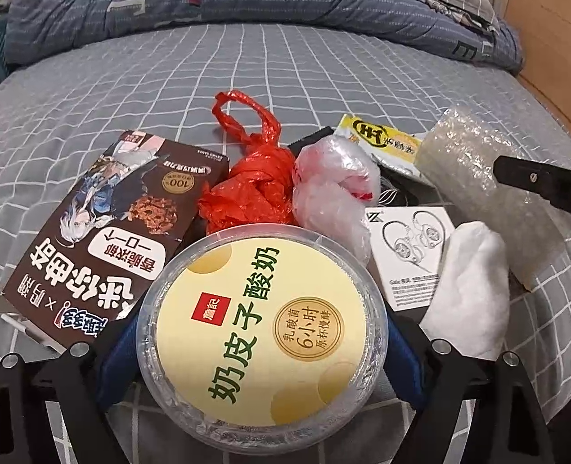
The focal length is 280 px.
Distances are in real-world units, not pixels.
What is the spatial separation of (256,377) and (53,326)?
101 mm

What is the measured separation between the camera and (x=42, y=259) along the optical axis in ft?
0.35

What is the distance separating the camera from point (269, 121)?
0.20 meters

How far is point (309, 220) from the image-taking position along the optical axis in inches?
5.90

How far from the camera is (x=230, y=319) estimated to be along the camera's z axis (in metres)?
0.09

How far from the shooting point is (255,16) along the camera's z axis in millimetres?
605

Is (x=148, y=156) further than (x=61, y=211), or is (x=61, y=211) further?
(x=148, y=156)

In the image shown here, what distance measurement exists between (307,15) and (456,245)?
0.78m

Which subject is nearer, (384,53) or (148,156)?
(148,156)

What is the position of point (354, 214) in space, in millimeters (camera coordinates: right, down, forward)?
(39, -10, 152)

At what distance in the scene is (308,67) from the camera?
41.6 cm

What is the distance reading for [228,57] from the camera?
1.398 feet

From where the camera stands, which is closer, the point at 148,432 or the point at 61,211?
the point at 148,432

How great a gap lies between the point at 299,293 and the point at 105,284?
91 millimetres

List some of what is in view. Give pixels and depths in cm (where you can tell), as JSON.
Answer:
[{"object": "white earphone leaflet", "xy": [406, 250], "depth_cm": 14.8}, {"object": "clear plastic bag", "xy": [334, 187]}, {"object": "round yogurt cup", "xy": [262, 331], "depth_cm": 8.4}, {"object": "crumpled red bag", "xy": [248, 182], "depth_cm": 15.5}, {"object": "brown snack box", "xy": [104, 232], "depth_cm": 12.4}]

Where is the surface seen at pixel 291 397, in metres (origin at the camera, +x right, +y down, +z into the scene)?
(0.003, 0.049, 0.071)

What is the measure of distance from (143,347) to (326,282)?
0.07 m

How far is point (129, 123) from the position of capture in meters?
0.26
